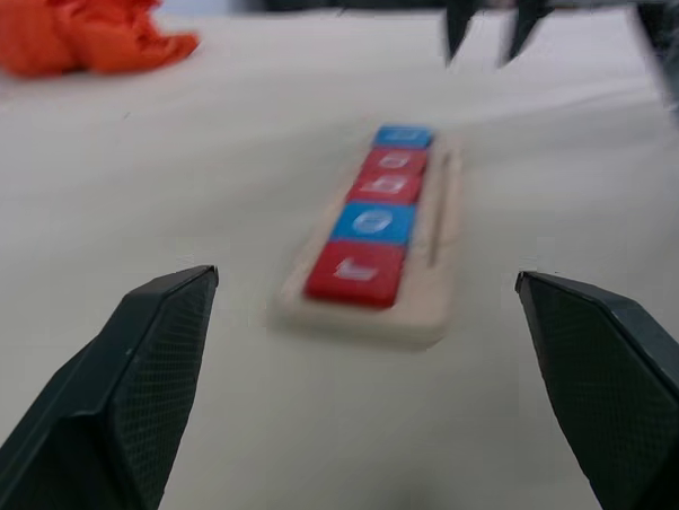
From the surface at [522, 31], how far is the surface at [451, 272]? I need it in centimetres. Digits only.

17.7

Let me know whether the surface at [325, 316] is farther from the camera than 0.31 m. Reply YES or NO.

NO

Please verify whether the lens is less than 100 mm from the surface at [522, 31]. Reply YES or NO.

NO

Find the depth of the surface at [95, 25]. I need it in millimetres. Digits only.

409

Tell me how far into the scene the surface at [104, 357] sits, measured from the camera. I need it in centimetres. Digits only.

6.1

